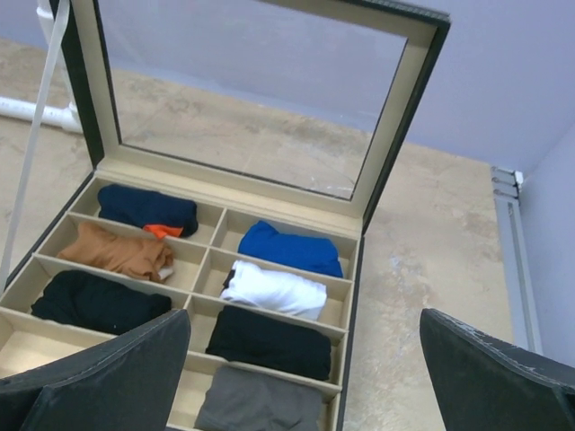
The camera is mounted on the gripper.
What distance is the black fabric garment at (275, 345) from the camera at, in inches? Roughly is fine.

Somewhere near 14 in.

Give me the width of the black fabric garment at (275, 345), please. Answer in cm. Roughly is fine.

Probably around 4 cm.

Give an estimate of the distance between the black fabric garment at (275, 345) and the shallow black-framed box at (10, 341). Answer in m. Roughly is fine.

Estimated: 0.26 m.

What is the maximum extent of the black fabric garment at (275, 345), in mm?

My estimate is 114 mm.

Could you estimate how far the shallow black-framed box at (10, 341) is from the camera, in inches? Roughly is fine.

The shallow black-framed box at (10, 341) sits about 15 in away.

